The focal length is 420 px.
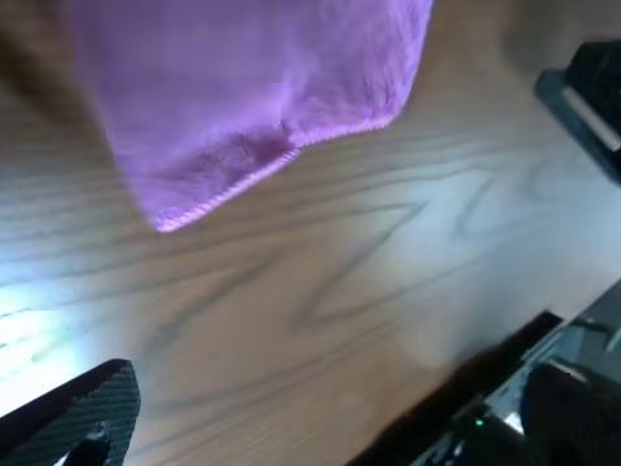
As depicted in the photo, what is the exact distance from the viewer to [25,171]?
0.424ft

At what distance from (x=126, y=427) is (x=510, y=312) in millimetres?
401

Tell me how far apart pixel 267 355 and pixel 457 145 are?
0.17m

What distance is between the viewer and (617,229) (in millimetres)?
554

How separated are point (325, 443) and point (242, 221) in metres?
0.19

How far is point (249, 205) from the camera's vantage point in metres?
0.18

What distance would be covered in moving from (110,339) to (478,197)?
0.25 m

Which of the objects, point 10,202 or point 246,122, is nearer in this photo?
point 10,202

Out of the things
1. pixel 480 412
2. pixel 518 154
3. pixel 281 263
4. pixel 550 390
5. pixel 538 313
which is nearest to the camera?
pixel 550 390

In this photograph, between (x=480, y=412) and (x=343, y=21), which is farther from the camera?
(x=480, y=412)

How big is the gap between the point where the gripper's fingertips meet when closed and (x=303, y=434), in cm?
19.7

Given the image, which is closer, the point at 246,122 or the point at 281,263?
the point at 246,122

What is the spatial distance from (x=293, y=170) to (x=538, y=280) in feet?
1.17

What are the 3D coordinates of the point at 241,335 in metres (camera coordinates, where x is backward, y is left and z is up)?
(-0.206, 0.034, -0.050)

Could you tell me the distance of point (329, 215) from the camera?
214mm

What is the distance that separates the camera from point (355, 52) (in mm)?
182

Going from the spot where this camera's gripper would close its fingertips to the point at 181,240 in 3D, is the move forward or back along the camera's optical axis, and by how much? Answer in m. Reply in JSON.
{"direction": "forward", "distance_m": 0.074}

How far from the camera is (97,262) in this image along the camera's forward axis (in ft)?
0.50

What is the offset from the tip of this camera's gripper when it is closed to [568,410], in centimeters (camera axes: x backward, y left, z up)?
(2.0, -4.5, 0.1)

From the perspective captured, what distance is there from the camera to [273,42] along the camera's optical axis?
15.8cm

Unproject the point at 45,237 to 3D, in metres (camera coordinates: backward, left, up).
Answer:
(-0.139, 0.086, -0.001)

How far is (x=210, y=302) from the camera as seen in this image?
0.19 meters

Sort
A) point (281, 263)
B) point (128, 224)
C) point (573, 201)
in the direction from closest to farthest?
1. point (128, 224)
2. point (281, 263)
3. point (573, 201)

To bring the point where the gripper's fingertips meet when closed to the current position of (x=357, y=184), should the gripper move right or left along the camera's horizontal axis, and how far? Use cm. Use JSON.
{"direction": "right", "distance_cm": 2.2}

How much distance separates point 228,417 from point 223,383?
24mm

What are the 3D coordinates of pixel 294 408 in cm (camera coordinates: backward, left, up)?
(-25.2, 1.0, -10.5)

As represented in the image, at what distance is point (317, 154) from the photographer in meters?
0.20
